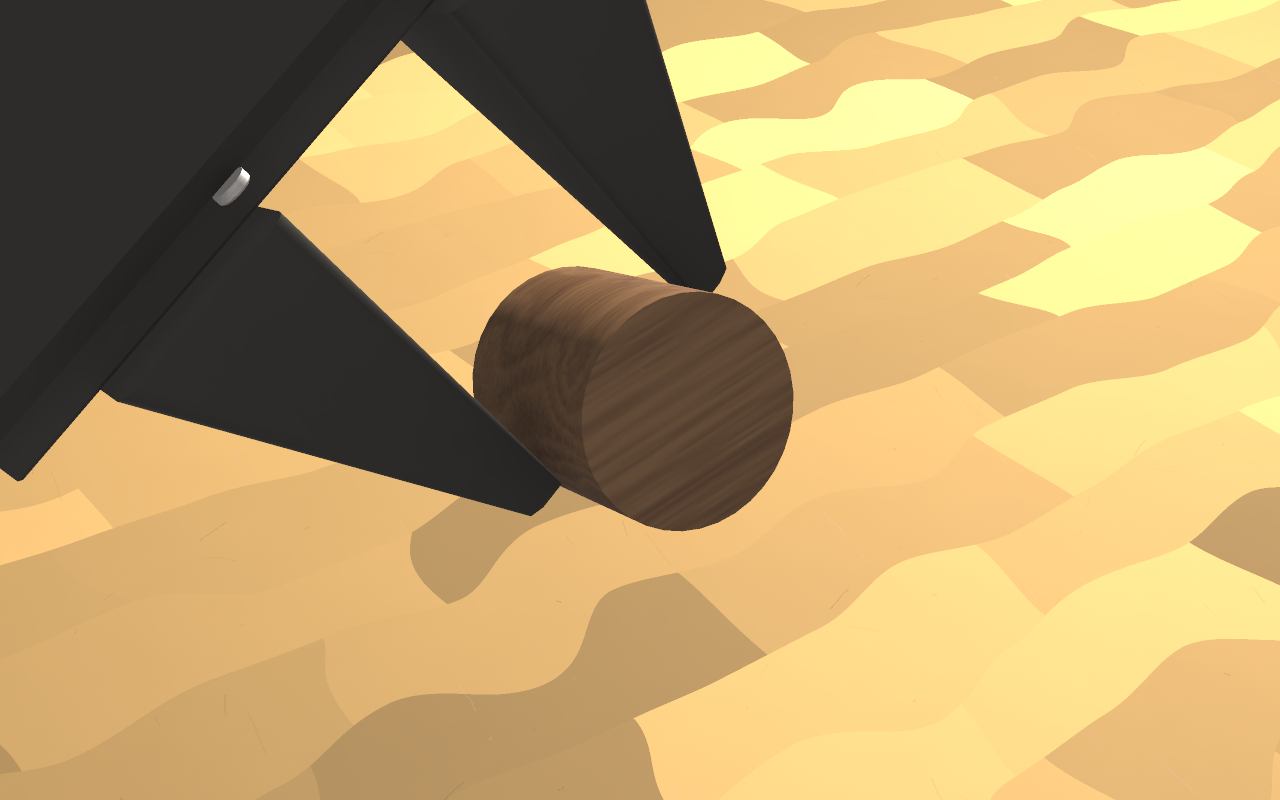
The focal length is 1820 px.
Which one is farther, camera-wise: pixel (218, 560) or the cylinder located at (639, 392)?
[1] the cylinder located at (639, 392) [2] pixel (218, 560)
[2] pixel (218, 560)
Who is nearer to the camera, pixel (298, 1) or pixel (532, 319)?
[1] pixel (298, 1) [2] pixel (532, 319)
[1] pixel (298, 1)
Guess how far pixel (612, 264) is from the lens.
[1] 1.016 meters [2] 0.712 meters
[1] 1.016 meters
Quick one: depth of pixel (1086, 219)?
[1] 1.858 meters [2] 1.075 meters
[2] 1.075 meters
